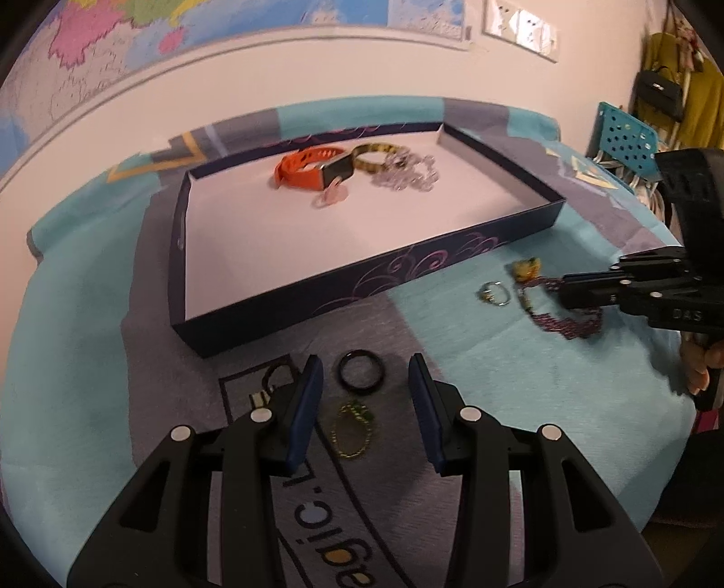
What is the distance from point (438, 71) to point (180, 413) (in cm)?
50.3

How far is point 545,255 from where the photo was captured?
18.6 centimetres

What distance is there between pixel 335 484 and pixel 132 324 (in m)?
0.158

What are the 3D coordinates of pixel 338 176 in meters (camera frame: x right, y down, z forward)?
(-0.023, -0.099, 0.225)

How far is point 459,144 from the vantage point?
0.282m

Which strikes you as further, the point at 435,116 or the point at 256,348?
the point at 435,116

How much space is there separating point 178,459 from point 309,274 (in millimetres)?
127

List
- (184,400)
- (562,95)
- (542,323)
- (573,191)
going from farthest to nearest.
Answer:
(562,95), (573,191), (542,323), (184,400)

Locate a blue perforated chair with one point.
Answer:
[629, 140]

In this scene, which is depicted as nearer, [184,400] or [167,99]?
[184,400]

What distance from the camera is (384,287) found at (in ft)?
0.511

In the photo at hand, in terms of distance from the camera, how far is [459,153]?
28.7cm

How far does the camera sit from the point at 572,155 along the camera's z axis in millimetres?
376

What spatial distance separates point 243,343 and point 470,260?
0.149m

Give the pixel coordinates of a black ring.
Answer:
(342, 373)

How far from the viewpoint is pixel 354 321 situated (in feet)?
0.481

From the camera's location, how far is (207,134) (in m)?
0.257

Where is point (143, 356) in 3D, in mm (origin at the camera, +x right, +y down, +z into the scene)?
(-131, 38, 123)

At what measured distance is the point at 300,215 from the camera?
0.658ft

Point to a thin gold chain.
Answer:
(358, 410)
